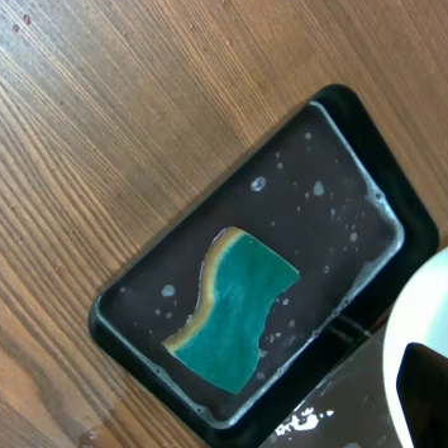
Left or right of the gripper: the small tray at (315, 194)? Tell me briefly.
I'd say right.

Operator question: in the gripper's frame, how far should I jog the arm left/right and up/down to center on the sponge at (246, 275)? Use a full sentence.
It's 0.043 m right and 0.119 m down in the gripper's frame.

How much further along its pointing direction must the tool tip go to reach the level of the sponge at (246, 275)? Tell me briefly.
Looks like 0.217 m.

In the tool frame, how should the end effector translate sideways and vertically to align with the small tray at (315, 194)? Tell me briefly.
It's 0.105 m right and 0.063 m down.

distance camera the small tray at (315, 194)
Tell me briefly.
That's 0.355 m.

